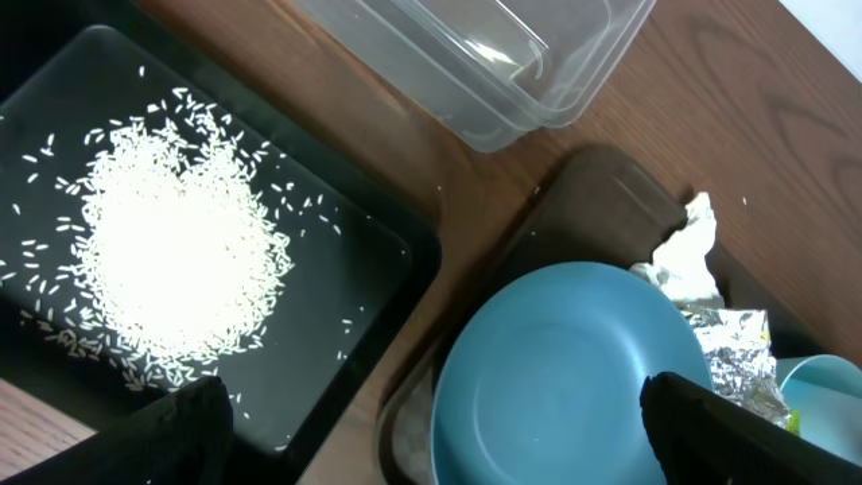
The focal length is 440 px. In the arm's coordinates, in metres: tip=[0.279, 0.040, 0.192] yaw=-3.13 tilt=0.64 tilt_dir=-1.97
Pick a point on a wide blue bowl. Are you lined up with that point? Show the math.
Wide blue bowl: at (579, 330)
Where the gripper would land if lowered vertically: (345, 332)
Offset right in the picture ≈ 0.170 m
Offset up in the picture ≈ -0.001 m
Picture right, in the arm's axes = (cos(yaw), sin(yaw)) = (cos(-3.13), sin(-3.13)) = (-1.000, -0.012)
Picture up, in the arm's axes = (-sin(yaw), cos(yaw)) = (0.012, -1.000)
Move = offset right × picture right + offset up × picture up = 0.170 × (-1.000, -0.012) + (-0.001) × (0.012, -1.000) = (-0.170, -0.001) m
Target = tip + move = (0.279, 0.040) + (-0.170, -0.001) = (0.109, 0.039) m
Distance to move = √((-0.170)² + (-0.001)²) = 0.170 m
Lined up (within 0.02 m)? 0.170 ≥ 0.02, so no
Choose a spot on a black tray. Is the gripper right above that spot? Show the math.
Black tray: at (367, 268)
Where the gripper would land if lowered vertically: (345, 332)
Offset right in the picture ≈ 0.012 m
Offset up in the picture ≈ 0.042 m
Picture right, in the arm's axes = (cos(yaw), sin(yaw)) = (cos(-3.13), sin(-3.13)) = (-1.000, -0.012)
Picture up, in the arm's axes = (-sin(yaw), cos(yaw)) = (0.012, -1.000)
Move = offset right × picture right + offset up × picture up = 0.012 × (-1.000, -0.012) + 0.042 × (0.012, -1.000) = (-0.011, -0.042) m
Target = tip + move = (0.279, 0.040) + (-0.011, -0.042) = (0.268, -0.002) m
Distance to move = √((-0.011)² + (-0.042)²) = 0.043 m
Lined up (within 0.02 m)? 0.043 ≥ 0.02, so no
